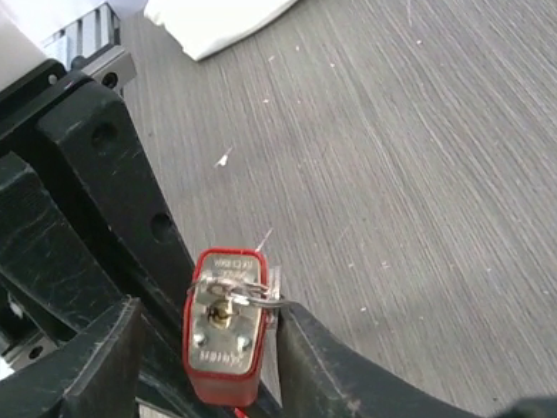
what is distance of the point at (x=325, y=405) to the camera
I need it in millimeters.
78 millimeters
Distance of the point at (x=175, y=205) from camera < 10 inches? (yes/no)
No
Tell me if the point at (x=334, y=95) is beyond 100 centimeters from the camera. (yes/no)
No
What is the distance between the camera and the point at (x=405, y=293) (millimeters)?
360 millimeters
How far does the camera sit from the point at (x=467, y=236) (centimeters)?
36.7 centimeters
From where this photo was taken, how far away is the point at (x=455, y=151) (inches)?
16.0 inches
